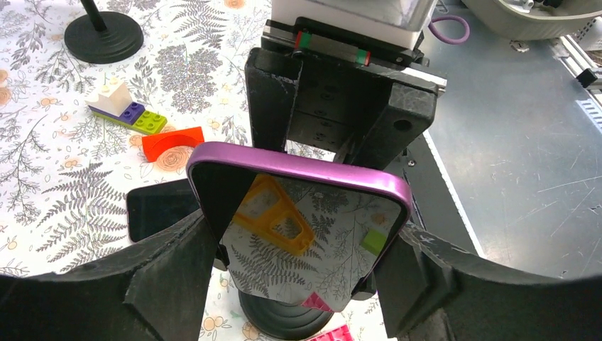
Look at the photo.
Left/right direction to push the dark phone @ (162, 202) to the purple phone @ (348, 200): right.
Pushing the purple phone @ (348, 200) to the dark phone @ (162, 202) moves it, in depth from the camera, farther
